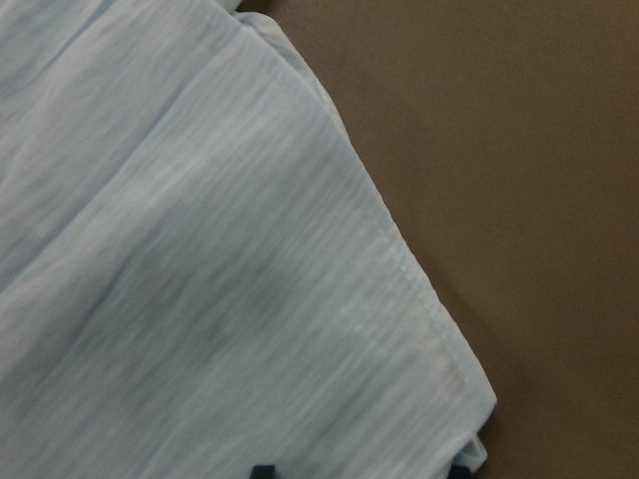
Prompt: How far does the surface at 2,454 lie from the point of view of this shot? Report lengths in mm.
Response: 157 mm

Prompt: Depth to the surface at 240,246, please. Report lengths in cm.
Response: 16.5 cm

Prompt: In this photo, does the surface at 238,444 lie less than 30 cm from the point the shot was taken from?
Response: yes

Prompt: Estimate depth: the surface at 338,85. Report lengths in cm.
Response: 17.3 cm

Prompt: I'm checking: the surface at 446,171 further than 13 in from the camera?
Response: no

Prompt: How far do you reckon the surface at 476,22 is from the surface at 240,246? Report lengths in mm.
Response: 122 mm

